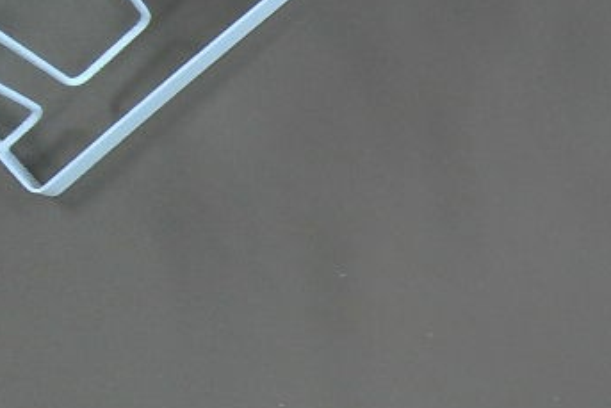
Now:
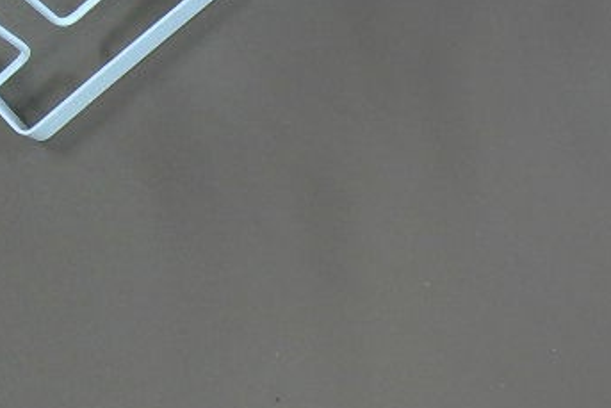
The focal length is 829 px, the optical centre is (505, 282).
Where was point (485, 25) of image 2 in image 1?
[489, 78]
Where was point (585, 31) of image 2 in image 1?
[588, 82]
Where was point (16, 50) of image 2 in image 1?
[28, 110]
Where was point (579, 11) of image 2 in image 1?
[583, 63]
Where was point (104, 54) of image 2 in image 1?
[115, 111]
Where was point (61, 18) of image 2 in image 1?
[72, 78]
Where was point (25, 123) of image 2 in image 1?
[38, 180]
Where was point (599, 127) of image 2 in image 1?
[603, 178]
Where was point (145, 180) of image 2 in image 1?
[155, 235]
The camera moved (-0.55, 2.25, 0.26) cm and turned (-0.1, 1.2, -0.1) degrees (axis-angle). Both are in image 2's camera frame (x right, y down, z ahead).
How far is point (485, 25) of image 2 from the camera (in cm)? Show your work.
Match in image 1: (489, 78)
Lens distortion: small
With the camera's turn undone = (489, 78) rotated by (0.1, -1.2, 0.1) degrees = (472, 76)
Parallax in y = 76 - 25 = 51 px
Pixels from centre = 76 - 282 = -206 px
Depth = (focal length · move down - pixels from centre · move ahead) / parallax = (829 · 2.25 - (-206) · 0.26) / 51 = (1865.25 - (-53.56)) / 51 = 1918.81 / 51 = 37.6 cm
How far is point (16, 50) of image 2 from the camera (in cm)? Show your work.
Match in image 1: (28, 110)
Lens distortion: small
With the camera's turn undone = (28, 110) rotated by (0.1, -1.2, 0.1) degrees = (5, 105)
Parallax in y = 105 - 50 = 55 px
Pixels from centre = 105 - 282 = -177 px
Depth = (focal length · move down - pixels from centre · move ahead) / parallax = (829 · 2.25 - (-177) · 0.26) / 55 = (1865.25 - (-46.02)) / 55 = 1911.27 / 55 = 34.8 cm
